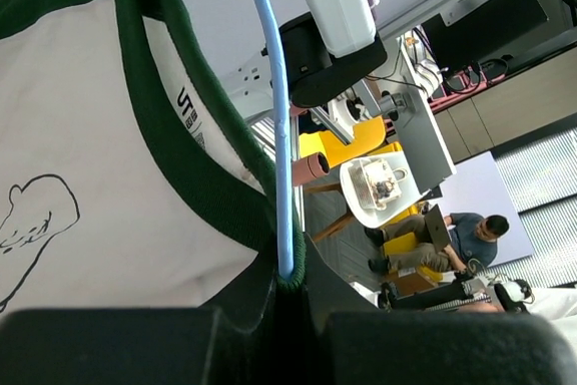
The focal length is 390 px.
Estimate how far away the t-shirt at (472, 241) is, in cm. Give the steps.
Physical span ≈ 49.7 cm
Edges: (458, 213), (485, 267)
Span in the image = √((485 − 458)² + (267 − 213)²) = 60 px
Depth = focal length × physical span / span in the image = 390 × 49.7 / 60 = 323.1 cm
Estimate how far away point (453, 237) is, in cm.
330.4
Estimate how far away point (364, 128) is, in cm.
218.6
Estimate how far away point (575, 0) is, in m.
4.289
